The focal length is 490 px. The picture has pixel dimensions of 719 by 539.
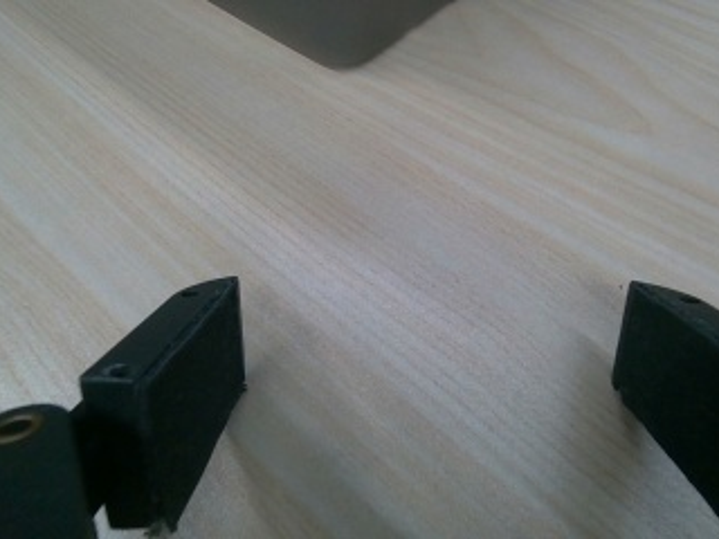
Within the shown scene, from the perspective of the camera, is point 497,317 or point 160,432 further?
point 497,317

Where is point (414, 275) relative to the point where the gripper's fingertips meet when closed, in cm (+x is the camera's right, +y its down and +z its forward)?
(-0.1, -0.5, 0.2)

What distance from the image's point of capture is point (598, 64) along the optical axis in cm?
14.9

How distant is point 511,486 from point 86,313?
98 millimetres

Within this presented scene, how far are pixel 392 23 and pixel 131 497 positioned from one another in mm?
151

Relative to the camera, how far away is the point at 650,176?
0.13 m

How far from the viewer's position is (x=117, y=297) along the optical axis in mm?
115

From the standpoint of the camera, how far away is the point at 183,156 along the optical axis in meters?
0.14

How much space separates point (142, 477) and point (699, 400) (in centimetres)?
7.4

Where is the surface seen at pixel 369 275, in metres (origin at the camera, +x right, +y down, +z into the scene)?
(0.003, 0.001, 0.115)

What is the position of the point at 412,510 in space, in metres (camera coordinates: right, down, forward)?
(0.010, 0.045, 0.089)

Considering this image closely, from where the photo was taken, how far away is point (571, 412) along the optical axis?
0.318 feet

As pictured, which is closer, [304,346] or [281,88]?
[304,346]

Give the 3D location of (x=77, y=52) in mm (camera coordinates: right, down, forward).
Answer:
(-90, -69, 159)

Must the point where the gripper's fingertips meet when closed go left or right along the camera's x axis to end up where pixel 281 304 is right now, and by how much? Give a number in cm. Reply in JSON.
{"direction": "left", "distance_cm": 3.1}

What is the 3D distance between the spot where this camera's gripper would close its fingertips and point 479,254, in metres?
0.02

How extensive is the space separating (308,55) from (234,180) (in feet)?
0.17

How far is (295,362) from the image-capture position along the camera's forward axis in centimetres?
10.5

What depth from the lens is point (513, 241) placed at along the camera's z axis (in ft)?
0.39

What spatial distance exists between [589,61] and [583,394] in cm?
10.8

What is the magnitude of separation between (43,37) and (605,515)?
0.21 meters

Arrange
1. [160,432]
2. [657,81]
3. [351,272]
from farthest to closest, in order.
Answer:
[657,81] > [351,272] > [160,432]

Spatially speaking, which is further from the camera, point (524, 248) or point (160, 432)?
point (524, 248)

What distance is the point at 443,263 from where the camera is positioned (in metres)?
0.12

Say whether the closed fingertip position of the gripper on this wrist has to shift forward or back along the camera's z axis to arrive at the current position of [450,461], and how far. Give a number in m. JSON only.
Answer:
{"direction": "back", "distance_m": 0.018}

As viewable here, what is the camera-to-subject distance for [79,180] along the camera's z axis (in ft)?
0.43

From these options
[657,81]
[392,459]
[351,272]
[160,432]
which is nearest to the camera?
[160,432]
